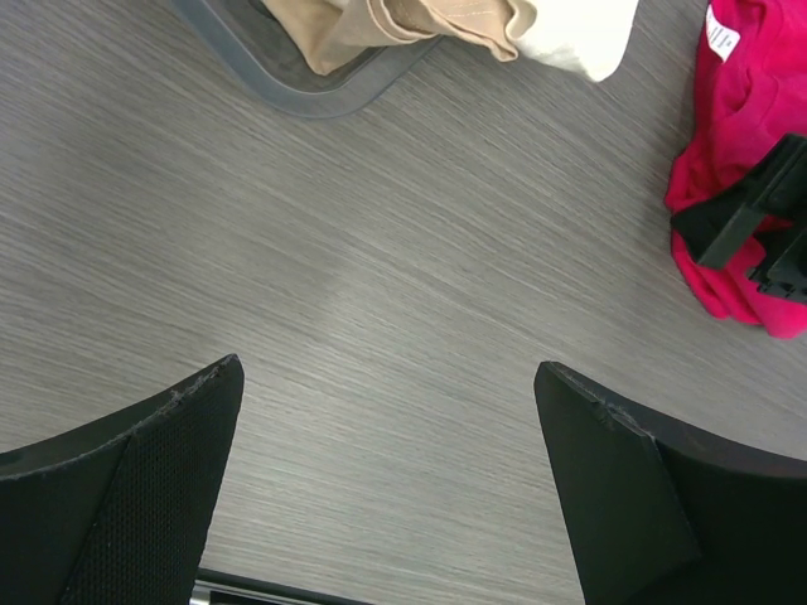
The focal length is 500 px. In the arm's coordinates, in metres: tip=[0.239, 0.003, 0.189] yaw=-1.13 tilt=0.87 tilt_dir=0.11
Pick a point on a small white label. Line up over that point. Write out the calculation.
Small white label: at (724, 38)
Going straight down, the gripper lands at: (294, 315)
Error right in the image ≈ 0.345 m
Error up in the image ≈ 0.219 m
Image right, in the arm's axes = (cos(yaw), sin(yaw)) = (cos(-1.13), sin(-1.13)) = (0.427, -0.904)
Image up, in the arm's axes = (-sin(yaw), cos(yaw)) = (0.904, 0.427)
Move = error right * image right + error up * image up = 0.345 * (0.427, -0.904) + 0.219 * (0.904, 0.427) = (0.345, -0.218) m
Goal = tip + move = (0.239, 0.003) + (0.345, -0.218) = (0.584, -0.215) m
Distance to move = sqrt(0.345^2 + (-0.218)^2) = 0.408 m
Lined up before moving (within 0.02 m)? 0.408 >= 0.02, so no
